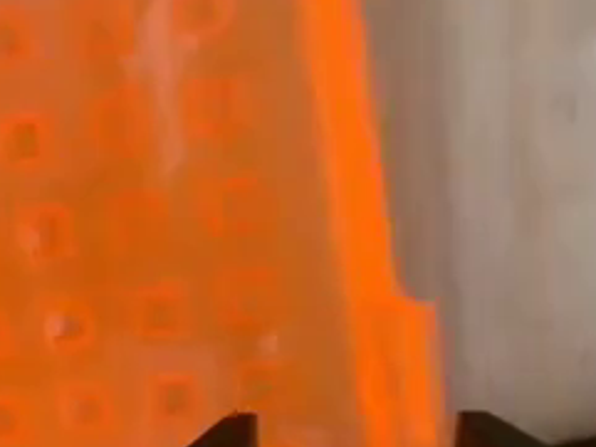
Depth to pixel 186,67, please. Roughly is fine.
About 6 inches

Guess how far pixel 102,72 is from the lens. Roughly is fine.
About 6 inches

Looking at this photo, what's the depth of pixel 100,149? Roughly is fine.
About 6 inches

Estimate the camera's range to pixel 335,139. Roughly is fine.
About 6 inches

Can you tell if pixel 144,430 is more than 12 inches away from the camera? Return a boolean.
False

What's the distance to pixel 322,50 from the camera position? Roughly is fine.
About 6 inches

